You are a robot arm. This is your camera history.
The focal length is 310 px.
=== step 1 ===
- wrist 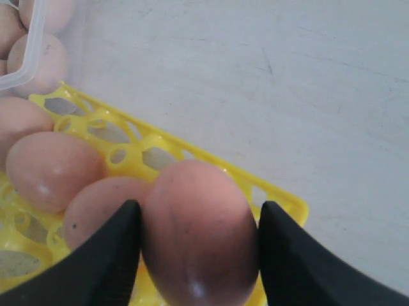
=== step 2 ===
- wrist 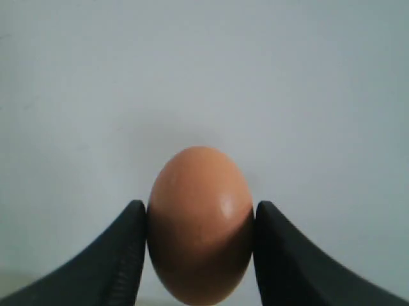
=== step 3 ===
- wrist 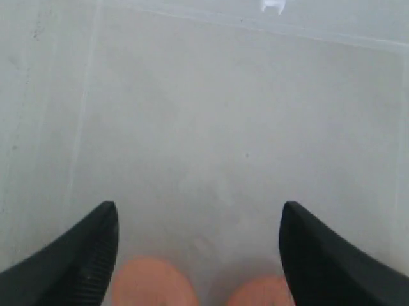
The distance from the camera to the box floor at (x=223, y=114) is 22 centimeters.
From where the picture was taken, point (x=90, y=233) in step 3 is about 9 centimeters away.
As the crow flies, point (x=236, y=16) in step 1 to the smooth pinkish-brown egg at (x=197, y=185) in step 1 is 19 centimeters.
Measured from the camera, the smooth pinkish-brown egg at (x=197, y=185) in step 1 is 11 centimeters away.
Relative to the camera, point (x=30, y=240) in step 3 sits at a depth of 19 centimeters.
